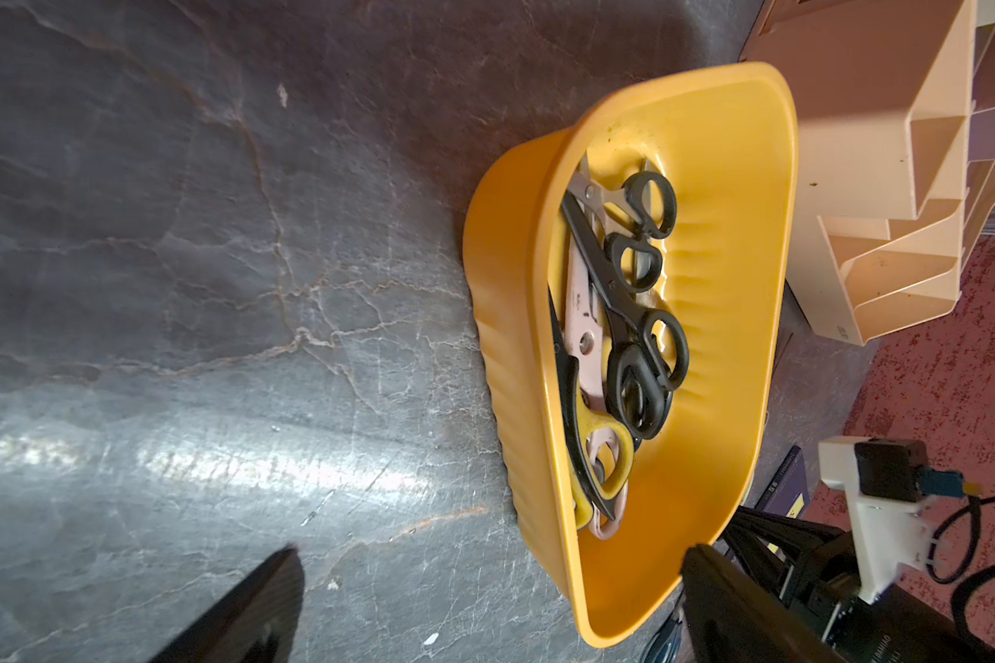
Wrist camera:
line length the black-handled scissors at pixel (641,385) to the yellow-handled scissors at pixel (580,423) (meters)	0.060
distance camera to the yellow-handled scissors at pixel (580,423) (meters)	0.200
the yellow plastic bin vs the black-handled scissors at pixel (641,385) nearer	yellow plastic bin
